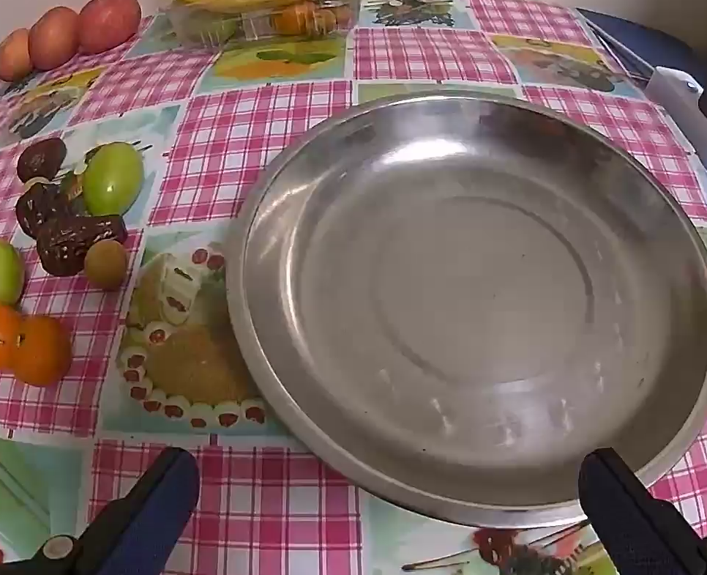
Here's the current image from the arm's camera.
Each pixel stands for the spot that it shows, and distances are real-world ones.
Operator: What's the distance between pixel column 279, row 213 and pixel column 524, row 294? Round it.
Robot: 13 cm
Operator: distance pixel column 114, row 442 and pixel column 525, row 43
Round it.
Robot: 45 cm
Operator: Please report the distance between the lens and pixel column 150, row 450. Round it.
Robot: 17 cm
Operator: Is pixel column 207, row 481 or is pixel column 525, row 43 the farther one from the camera?
Robot: Pixel column 525, row 43
Operator: Need the farther of pixel column 701, row 144 and pixel column 524, row 294 from the camera.
Robot: Pixel column 701, row 144
Operator: Can you tell me whether pixel column 114, row 442 or pixel column 279, row 213 is closer to the camera?
Robot: Pixel column 114, row 442
